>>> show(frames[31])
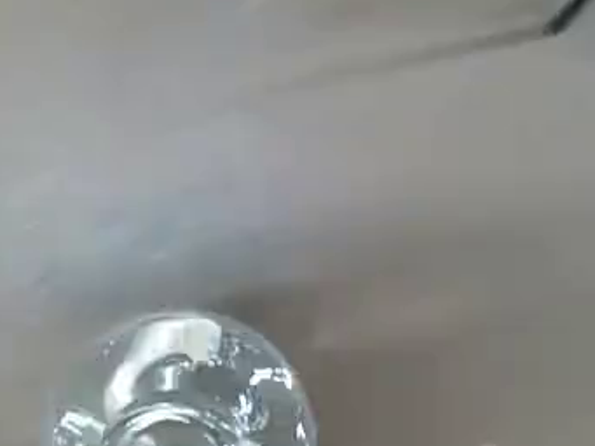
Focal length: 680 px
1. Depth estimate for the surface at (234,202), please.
About 298 millimeters
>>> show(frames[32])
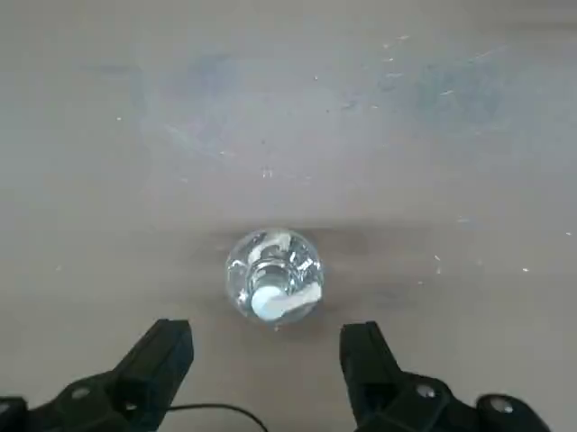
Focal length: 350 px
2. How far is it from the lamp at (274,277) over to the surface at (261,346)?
About 113 millimeters
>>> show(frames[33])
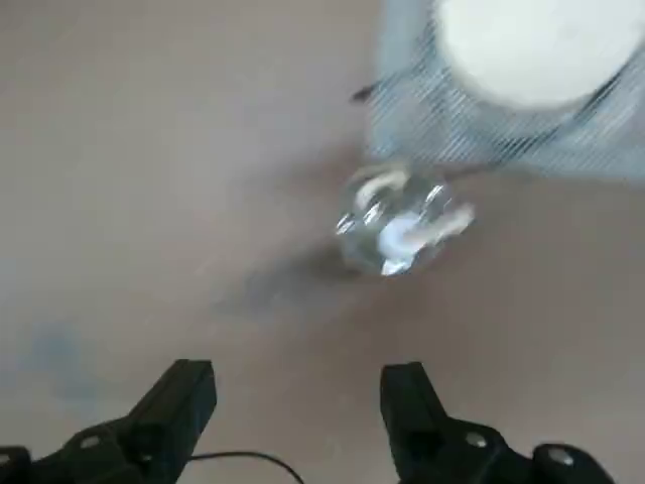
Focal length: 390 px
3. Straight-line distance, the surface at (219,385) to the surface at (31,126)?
About 255 millimeters
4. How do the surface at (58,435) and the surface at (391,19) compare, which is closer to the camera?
The surface at (391,19)
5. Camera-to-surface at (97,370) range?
About 342 millimeters
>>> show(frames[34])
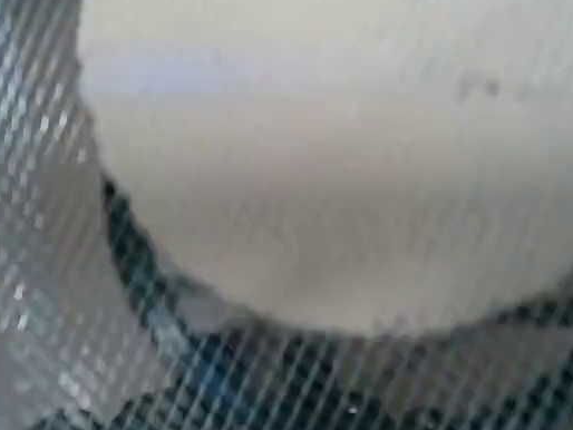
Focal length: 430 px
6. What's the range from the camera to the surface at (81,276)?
About 61 millimeters
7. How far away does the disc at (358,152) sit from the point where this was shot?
About 57 millimeters
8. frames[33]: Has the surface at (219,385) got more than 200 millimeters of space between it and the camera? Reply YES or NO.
YES
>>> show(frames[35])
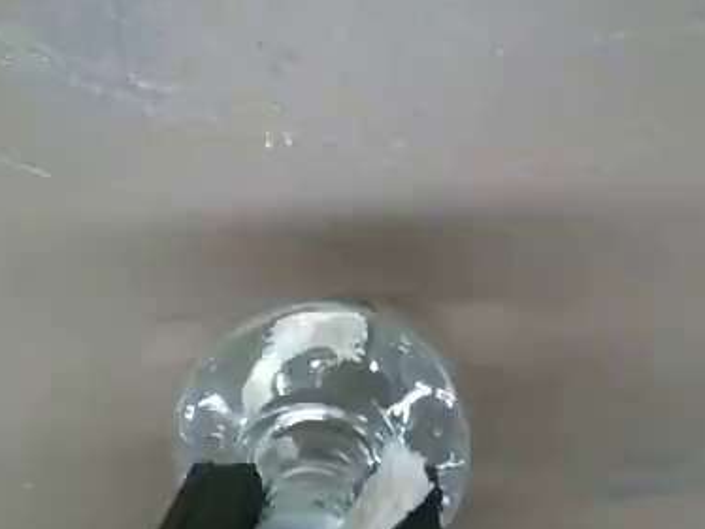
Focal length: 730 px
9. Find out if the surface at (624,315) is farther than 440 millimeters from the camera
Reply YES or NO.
NO
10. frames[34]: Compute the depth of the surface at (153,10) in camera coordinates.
About 63 millimeters
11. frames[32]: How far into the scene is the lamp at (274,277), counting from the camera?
About 247 millimeters
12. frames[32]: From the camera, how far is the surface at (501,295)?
About 323 millimeters
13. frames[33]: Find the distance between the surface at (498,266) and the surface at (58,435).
About 419 millimeters
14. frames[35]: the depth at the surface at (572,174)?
About 224 millimeters
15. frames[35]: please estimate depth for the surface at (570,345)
About 232 millimeters
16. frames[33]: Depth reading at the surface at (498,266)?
About 306 millimeters
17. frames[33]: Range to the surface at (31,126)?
About 295 millimeters
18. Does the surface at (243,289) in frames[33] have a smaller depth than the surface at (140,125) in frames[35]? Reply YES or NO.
NO
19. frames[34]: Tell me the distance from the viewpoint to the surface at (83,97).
About 63 millimeters
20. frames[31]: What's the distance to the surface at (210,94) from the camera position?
About 297 millimeters
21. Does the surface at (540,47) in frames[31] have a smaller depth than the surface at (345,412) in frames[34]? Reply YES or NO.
NO
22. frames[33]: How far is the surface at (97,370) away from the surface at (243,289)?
About 156 millimeters
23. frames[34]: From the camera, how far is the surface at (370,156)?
About 57 millimeters
